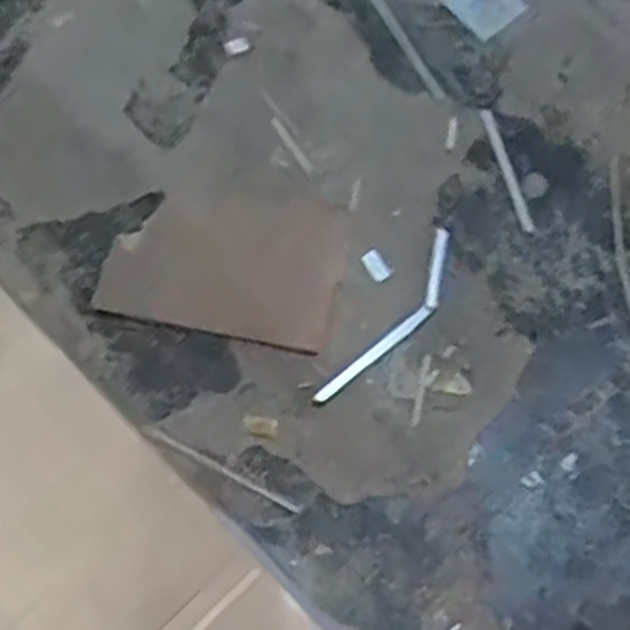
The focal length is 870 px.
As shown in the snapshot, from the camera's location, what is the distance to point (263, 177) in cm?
172.4

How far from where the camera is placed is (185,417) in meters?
1.50

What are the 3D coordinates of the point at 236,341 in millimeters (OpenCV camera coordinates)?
(-132, 48, 1528)

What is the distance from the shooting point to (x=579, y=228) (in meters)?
1.54

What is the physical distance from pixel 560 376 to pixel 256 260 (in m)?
0.58

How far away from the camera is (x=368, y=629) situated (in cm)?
131.8

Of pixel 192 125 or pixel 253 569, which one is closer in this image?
pixel 253 569

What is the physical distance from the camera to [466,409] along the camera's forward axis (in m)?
1.48

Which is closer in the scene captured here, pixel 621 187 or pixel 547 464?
pixel 547 464

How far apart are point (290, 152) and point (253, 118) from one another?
3.63 inches

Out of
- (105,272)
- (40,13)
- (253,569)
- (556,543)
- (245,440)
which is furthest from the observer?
(40,13)

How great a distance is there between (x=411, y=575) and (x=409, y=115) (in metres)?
0.87

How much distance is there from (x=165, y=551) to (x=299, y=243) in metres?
0.71

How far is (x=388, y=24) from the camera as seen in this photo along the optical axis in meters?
1.84

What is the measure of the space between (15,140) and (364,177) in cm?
69.2

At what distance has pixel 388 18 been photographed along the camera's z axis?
1.85 meters

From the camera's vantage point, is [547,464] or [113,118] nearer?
[547,464]

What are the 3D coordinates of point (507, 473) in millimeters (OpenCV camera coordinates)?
(318, 261, 1408)

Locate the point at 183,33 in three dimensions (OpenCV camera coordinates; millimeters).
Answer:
(-259, -559, 1846)

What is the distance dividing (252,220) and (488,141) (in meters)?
0.47

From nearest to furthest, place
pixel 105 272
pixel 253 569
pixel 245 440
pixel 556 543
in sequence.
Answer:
pixel 253 569
pixel 556 543
pixel 245 440
pixel 105 272

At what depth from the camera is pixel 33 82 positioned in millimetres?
1838

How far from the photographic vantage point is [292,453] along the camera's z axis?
4.837 feet
